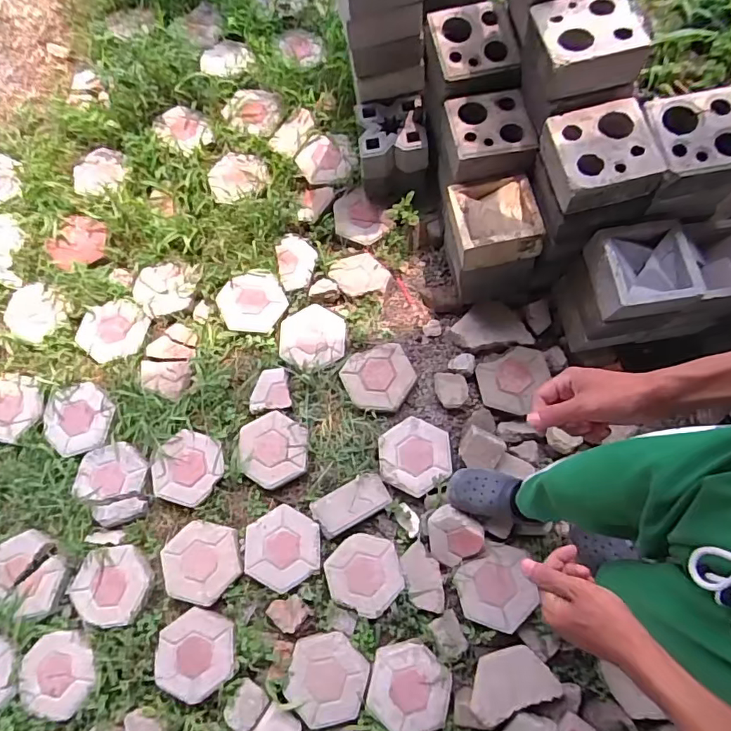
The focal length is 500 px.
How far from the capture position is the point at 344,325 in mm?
1520

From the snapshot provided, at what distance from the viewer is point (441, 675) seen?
4.069ft

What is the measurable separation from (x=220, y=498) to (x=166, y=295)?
63.9 centimetres

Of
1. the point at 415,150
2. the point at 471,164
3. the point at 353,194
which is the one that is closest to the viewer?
the point at 471,164

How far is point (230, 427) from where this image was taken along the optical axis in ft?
4.740

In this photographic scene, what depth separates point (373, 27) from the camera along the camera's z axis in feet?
4.274

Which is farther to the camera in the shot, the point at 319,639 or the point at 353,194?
the point at 353,194

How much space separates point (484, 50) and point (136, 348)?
1255mm

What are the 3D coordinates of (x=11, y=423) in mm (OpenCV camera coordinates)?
(-1006, 165, 1431)

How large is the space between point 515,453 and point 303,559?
0.637m

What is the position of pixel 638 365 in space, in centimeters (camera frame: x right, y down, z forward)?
(77.0, -0.1, 142.0)

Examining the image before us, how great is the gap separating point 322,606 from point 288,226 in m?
1.118

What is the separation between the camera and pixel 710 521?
0.511 m

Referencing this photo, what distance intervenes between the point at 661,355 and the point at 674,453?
91.3cm

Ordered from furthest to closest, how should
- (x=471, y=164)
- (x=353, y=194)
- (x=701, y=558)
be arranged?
(x=353, y=194), (x=471, y=164), (x=701, y=558)

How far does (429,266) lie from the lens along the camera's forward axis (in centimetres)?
159.6

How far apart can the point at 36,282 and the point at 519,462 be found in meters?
1.511

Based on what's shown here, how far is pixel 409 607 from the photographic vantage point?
1304mm

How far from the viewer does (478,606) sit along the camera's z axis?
4.183 ft

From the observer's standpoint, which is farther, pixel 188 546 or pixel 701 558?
pixel 188 546

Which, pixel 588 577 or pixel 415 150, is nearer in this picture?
pixel 588 577

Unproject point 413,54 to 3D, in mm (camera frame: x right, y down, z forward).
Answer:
(136, -878, 1422)

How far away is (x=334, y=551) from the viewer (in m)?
1.353
